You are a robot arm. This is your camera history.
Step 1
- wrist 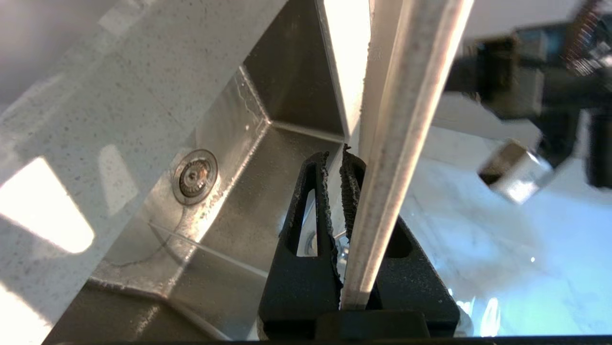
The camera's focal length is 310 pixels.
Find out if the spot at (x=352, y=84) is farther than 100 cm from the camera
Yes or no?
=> No.
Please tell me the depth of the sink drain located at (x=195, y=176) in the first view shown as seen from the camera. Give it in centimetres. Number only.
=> 62.2
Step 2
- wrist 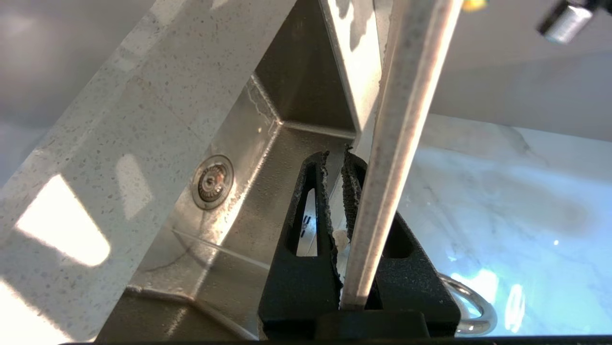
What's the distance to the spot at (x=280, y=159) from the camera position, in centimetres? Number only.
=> 75.6
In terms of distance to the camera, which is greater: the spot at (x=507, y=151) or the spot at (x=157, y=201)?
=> spot at (x=507, y=151)
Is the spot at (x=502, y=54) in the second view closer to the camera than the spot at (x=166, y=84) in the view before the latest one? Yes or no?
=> No.
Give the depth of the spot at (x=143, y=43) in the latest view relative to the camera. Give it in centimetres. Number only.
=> 22.7
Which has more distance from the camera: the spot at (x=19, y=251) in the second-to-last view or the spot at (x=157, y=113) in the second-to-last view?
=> spot at (x=157, y=113) in the second-to-last view
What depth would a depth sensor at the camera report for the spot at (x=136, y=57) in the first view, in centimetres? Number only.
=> 22.0
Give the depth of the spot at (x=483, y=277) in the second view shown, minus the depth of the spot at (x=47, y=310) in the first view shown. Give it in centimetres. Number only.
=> 40.3
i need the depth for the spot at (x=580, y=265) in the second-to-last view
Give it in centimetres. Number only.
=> 58.9
